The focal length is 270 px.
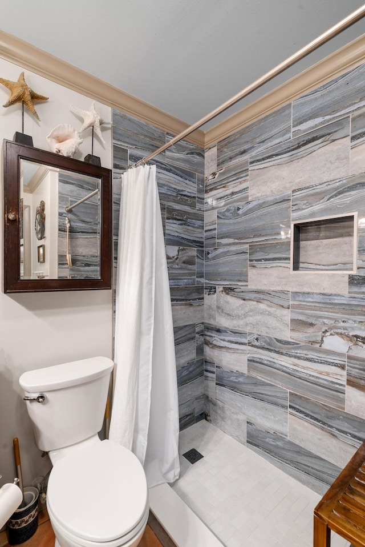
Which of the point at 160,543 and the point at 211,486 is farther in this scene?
the point at 211,486

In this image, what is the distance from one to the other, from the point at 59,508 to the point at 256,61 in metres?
2.34

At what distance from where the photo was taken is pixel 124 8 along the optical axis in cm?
122

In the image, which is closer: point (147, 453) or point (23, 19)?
point (23, 19)

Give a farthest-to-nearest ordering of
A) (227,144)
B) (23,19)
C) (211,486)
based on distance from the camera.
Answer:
(227,144), (211,486), (23,19)

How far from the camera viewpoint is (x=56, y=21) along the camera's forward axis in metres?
1.29

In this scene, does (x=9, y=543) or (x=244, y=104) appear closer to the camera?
(x=9, y=543)

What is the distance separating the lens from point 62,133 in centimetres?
150

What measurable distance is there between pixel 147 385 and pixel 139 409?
15cm

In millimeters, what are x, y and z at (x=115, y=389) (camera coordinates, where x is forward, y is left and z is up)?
(1581, 395, -684)

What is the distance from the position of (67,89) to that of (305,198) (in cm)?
158

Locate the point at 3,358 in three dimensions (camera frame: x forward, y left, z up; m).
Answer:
(1.41, 0.94, -0.45)

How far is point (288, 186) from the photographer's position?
5.73ft

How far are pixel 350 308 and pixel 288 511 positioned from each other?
119cm

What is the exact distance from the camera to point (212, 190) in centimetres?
228

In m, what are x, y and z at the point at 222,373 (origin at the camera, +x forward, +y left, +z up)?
(2.19, -0.32, -0.81)

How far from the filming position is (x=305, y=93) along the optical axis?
1.65 m

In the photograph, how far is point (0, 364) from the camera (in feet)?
4.61

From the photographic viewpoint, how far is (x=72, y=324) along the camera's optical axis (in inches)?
64.4

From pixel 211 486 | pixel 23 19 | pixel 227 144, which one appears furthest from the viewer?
pixel 227 144

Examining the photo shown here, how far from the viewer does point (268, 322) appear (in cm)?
185

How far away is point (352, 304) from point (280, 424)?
0.94 m

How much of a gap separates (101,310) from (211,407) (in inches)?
51.2
